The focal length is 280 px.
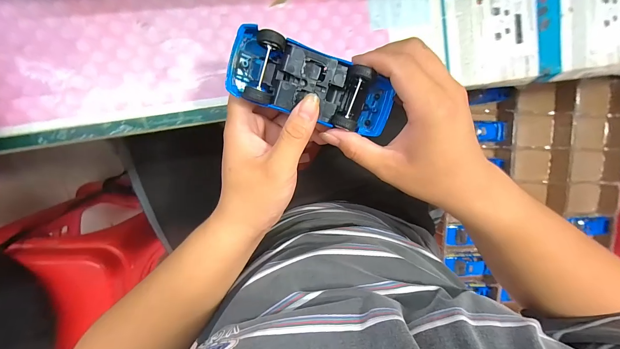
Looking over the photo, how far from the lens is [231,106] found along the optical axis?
0.227 m

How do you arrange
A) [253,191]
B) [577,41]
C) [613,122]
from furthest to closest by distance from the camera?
[613,122] > [577,41] > [253,191]

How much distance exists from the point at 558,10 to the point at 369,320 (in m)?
0.414

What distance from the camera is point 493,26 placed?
12.57 inches

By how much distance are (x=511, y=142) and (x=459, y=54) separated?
1.392ft

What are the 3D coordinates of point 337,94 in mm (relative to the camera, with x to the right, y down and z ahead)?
(23, -67, 233)

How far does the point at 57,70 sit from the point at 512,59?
1.603 ft

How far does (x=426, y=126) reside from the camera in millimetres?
192

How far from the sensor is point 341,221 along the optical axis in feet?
1.153

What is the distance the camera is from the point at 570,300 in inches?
9.66

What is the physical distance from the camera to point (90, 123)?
0.274 meters

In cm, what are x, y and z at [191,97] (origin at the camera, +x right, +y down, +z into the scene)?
(-12.2, -7.9, 28.6)

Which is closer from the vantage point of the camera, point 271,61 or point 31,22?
point 271,61

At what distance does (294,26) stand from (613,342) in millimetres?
398

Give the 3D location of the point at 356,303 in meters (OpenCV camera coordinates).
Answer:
(0.038, 0.107, 0.230)

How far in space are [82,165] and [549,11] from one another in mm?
1331

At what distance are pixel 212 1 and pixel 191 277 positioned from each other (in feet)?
0.887

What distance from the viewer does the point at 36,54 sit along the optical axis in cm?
26.6

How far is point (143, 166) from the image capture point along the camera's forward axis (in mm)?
437

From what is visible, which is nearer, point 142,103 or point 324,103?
point 324,103

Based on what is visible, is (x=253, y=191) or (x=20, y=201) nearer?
(x=253, y=191)

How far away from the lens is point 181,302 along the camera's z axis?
0.253m

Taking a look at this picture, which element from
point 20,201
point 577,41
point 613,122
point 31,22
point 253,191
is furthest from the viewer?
point 20,201
